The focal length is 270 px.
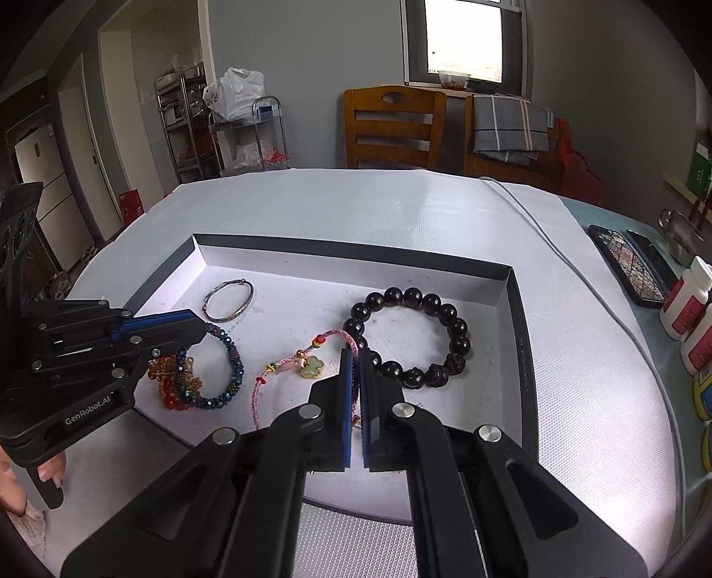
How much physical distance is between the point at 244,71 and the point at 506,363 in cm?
122.1

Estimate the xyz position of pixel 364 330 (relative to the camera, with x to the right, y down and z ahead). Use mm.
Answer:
(9, 27, 193)

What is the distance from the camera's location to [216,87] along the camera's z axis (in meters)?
0.77

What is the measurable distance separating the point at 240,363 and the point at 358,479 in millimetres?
106

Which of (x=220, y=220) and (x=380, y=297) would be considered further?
(x=220, y=220)

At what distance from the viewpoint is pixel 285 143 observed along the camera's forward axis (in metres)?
1.07

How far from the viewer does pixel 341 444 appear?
0.07 metres

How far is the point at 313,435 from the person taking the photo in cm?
7.2

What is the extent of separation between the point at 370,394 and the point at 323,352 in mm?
98

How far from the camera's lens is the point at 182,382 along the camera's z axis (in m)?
0.16

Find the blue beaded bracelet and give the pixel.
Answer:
(234, 360)

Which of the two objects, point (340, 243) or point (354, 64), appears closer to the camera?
point (340, 243)

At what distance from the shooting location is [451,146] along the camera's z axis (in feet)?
2.96

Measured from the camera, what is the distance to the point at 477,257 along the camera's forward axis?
25.0 centimetres

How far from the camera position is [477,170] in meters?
0.87

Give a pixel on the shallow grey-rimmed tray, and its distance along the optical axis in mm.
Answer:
(518, 321), 148 mm

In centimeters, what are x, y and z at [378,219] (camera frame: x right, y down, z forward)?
(3.0, -8.4, 31.1)

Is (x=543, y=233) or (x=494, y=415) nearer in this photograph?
(x=494, y=415)

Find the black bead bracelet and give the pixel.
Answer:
(412, 337)

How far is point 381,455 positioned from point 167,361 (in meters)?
0.18
